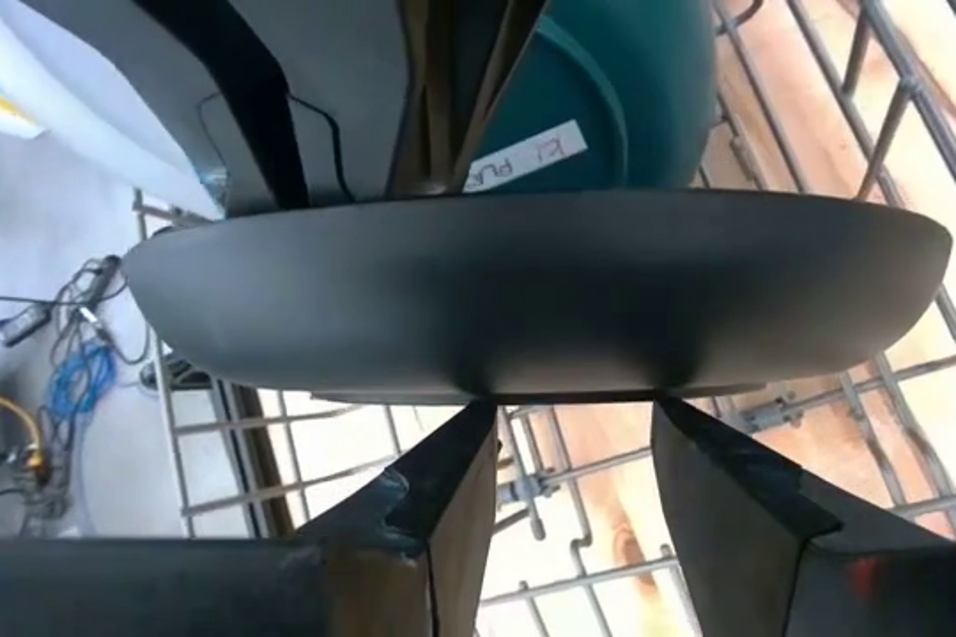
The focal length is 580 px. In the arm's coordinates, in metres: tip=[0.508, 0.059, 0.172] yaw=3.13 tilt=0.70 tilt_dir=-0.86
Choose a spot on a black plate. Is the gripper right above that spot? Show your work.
Black plate: at (526, 292)
Where the gripper would land: (742, 419)
Gap right in the image ≈ 0.009 m (measured parallel to the ground, though from here the point appears left of the landing spot)
Gap up in the image ≈ 0.018 m
Image right, in the arm's axes = (cos(yaw), sin(yaw)) = (cos(3.13), sin(3.13)) = (-1.000, 0.012)
Image up, in the arm's axes = (-sin(yaw), cos(yaw)) = (-0.012, -1.000)
Move = gap right · image right + gap up · image up = 0.009 · (-1.000, 0.012) + 0.018 · (-0.012, -1.000) = (-0.009, -0.018) m
Target = tip + move = (0.508, 0.059) + (-0.009, -0.018) = (0.499, 0.041) m
Distance to move = √((-0.009)² + (-0.018)²) = 0.02012 m
Lined up (within 0.02 m)? 0.02012 ≥ 0.02, so no
